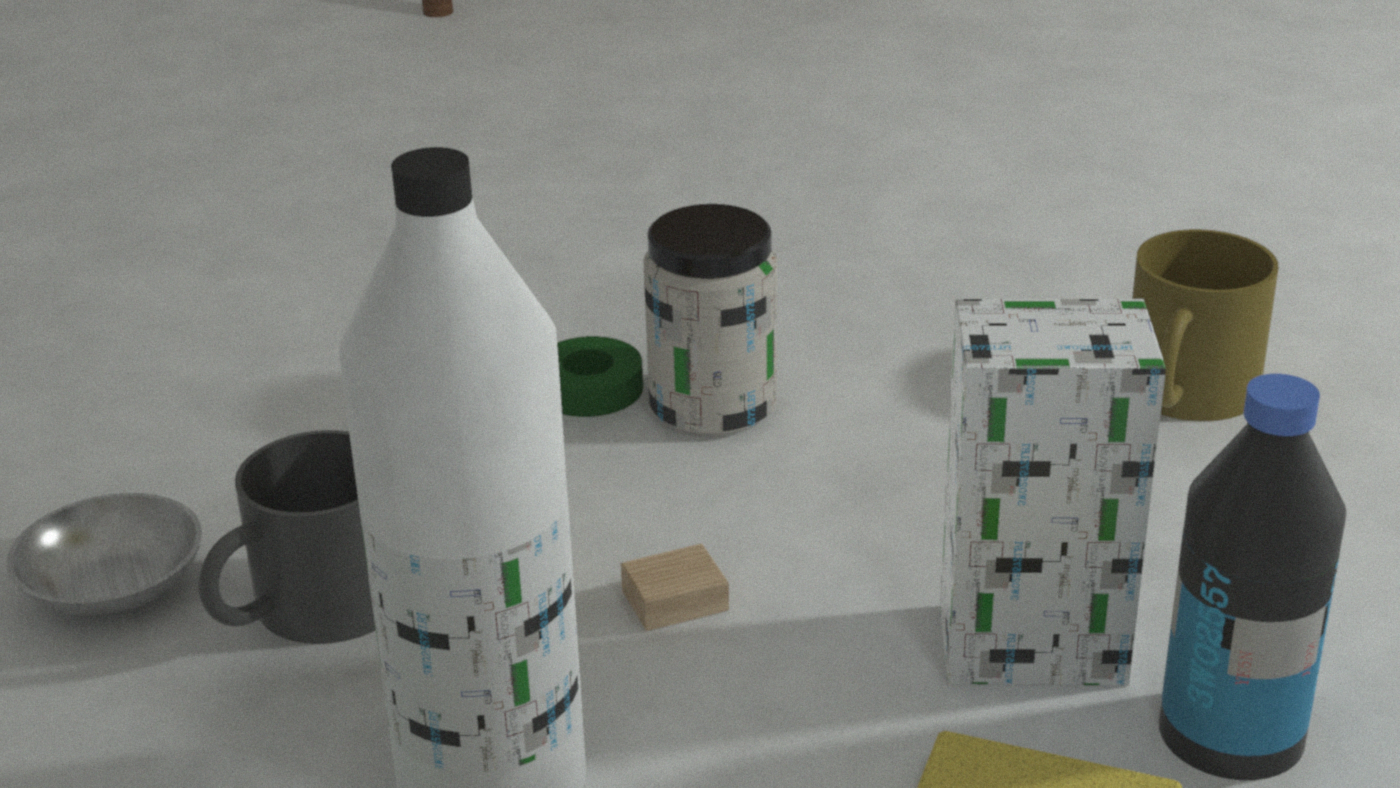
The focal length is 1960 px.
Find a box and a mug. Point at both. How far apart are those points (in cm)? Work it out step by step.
Box: pixel (1048, 489), depth: about 90.1 cm
Mug: pixel (297, 549), depth: about 97.1 cm
Offset in the image plane: about 36.2 cm
Depth offset = 97.1 - 90.1 = 7.0 cm
Total distance = sqrt(offset in the image plane^2 + depth offset^2) = sqrt(36.2^2 + 7.0^2) = 36.9 cm
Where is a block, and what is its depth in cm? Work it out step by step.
Position in the image: (674, 587)
Edge pixels: (627, 598), (722, 574)
Apparent span = sqrt((722 - 627)^2 + (598 - 574)^2) = 98 px
Physical span: about 5.1 cm
Distance from the camera = focal length * physical span / apparent span = 1960 * 5.1 / 98 = 102.0 cm
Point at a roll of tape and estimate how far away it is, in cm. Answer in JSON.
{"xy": [598, 375], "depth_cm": 119.1}
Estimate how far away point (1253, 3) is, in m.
1.777
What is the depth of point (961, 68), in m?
1.657
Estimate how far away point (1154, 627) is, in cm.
99.7
